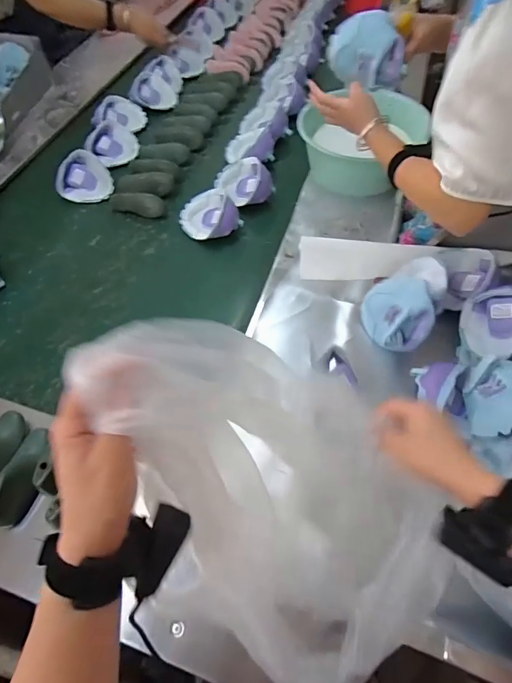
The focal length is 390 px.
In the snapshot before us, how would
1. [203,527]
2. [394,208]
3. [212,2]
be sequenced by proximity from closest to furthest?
[203,527]
[394,208]
[212,2]

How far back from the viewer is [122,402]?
10.33 inches

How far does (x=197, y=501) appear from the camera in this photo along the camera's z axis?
12.55 inches

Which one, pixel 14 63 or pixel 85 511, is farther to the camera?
pixel 14 63

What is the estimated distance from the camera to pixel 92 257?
940 mm

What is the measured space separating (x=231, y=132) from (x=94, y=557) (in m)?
1.213

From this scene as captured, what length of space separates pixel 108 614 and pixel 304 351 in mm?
529

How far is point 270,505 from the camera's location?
13.93 inches

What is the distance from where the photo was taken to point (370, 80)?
72.4cm

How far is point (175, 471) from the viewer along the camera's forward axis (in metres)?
0.306

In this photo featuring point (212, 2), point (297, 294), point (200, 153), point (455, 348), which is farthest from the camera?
point (212, 2)

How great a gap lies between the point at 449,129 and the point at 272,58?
1.155 meters

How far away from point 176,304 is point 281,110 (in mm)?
691

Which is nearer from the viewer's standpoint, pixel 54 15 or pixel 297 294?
pixel 297 294

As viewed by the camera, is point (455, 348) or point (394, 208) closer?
point (455, 348)

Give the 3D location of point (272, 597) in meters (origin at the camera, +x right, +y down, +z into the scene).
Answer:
(0.014, 0.213, 0.328)

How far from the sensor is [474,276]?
752 mm

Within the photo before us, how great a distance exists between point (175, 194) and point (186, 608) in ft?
3.001

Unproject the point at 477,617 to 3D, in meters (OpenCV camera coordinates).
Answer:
(0.275, 0.342, 0.489)

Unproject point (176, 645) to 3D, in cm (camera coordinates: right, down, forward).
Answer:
(-10.5, 40.3, 52.2)

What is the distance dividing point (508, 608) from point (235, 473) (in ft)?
1.151

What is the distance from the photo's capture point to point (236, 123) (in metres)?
1.221

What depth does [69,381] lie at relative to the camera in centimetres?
26.0
